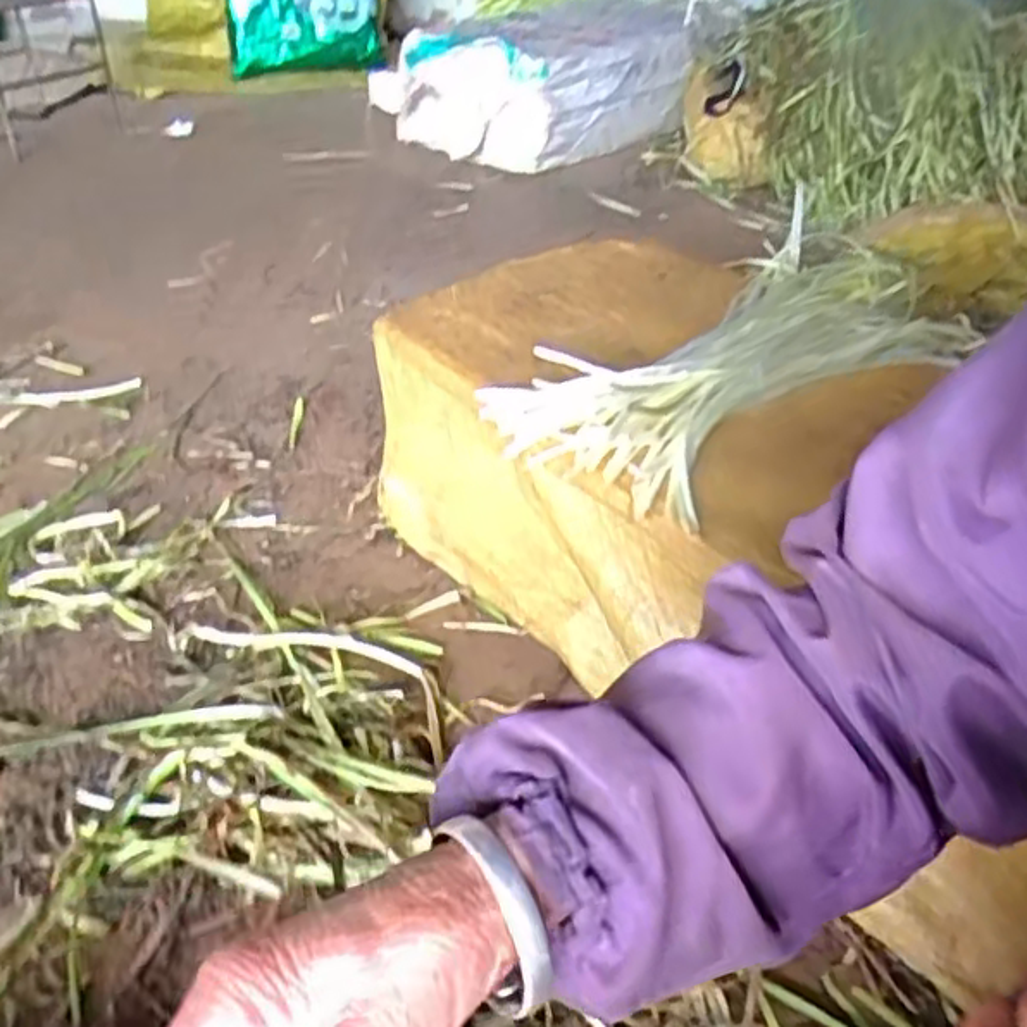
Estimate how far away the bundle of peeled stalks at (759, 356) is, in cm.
74.9
